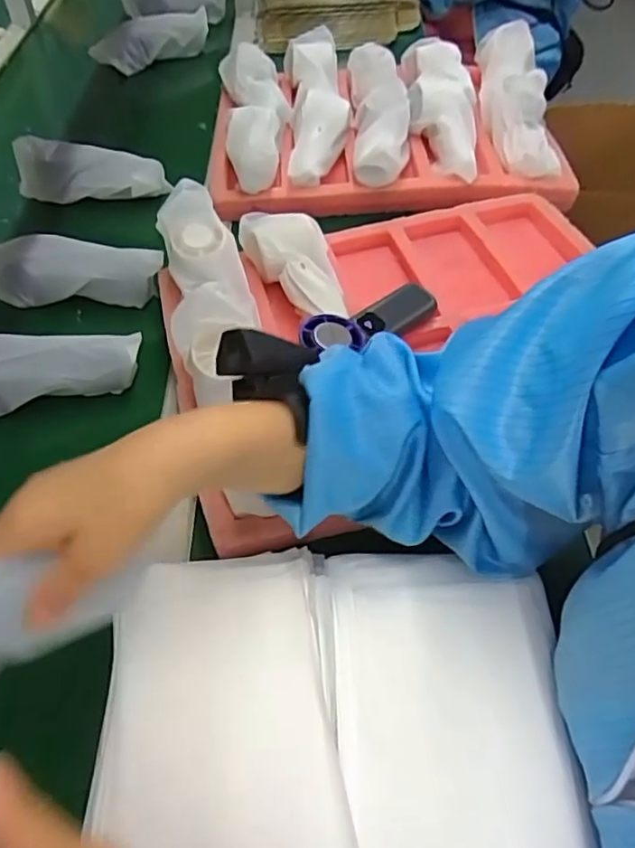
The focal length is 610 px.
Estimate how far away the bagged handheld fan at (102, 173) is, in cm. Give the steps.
Opposite edges: (15, 162), (171, 189)
Real span ≈ 19.6 cm
Span in the image = √((171 − 15)² + (189 − 162)²) = 158 px
Distance = focal length × real span / span in the image = 610 × 19.6 / 158 = 75.7 cm
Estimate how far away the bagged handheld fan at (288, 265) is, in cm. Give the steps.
Opposite edges: (242, 216), (348, 316)
Real span ≈ 14.2 cm
Span in the image = √((348 − 242)² + (316 − 216)²) = 146 px
Distance = focal length × real span / span in the image = 610 × 14.2 / 146 = 59.3 cm
